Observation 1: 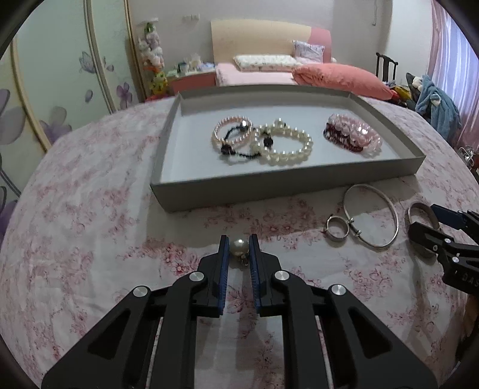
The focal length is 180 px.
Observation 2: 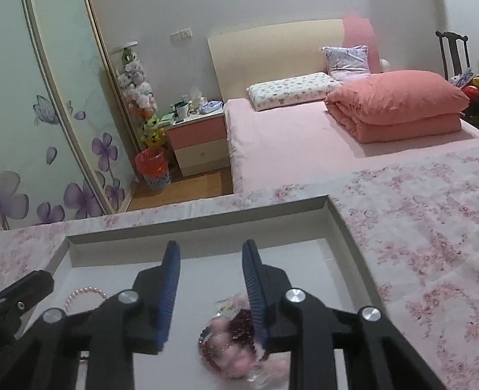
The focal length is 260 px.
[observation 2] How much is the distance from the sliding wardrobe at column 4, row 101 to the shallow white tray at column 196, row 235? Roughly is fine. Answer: The 3D distance between the sliding wardrobe at column 4, row 101 and the shallow white tray at column 196, row 235 comes to 125 centimetres.
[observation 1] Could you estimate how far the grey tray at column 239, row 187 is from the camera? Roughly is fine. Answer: The camera sees the grey tray at column 239, row 187 at a depth of 14 centimetres.
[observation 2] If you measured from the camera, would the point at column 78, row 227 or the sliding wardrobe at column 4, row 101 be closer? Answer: From the camera's viewpoint, the closer of the point at column 78, row 227 and the sliding wardrobe at column 4, row 101 is the point at column 78, row 227.
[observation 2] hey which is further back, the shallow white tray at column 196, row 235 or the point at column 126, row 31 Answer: Of the shallow white tray at column 196, row 235 and the point at column 126, row 31, the one farther from the camera is the point at column 126, row 31.
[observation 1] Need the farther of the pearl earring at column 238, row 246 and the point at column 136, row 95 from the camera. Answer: For the pearl earring at column 238, row 246 versus the point at column 136, row 95, the deeper object is the point at column 136, row 95.
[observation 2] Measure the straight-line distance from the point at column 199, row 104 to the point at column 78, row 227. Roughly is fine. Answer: The distance of the point at column 199, row 104 from the point at column 78, row 227 is about 178 centimetres.
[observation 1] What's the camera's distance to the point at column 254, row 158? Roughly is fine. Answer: The camera is separated from the point at column 254, row 158 by 19 centimetres.
